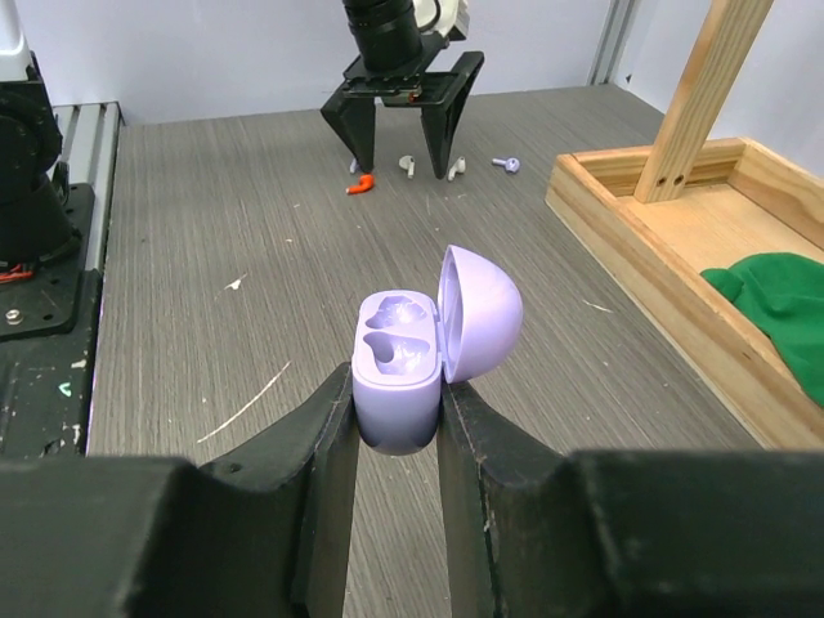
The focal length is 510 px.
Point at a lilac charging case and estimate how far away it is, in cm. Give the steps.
Location: (413, 341)
Edge pixels: (357, 415), (494, 264)
Span in pixels = √((494 − 357)² + (415 − 264)²) = 204 px
Actual span ≈ 4.6 cm
Depth = focal length × actual span / span in pixels = 510 × 4.6 / 204 = 11.5 cm
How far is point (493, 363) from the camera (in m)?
0.110
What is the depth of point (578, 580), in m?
0.037
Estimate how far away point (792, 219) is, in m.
0.492
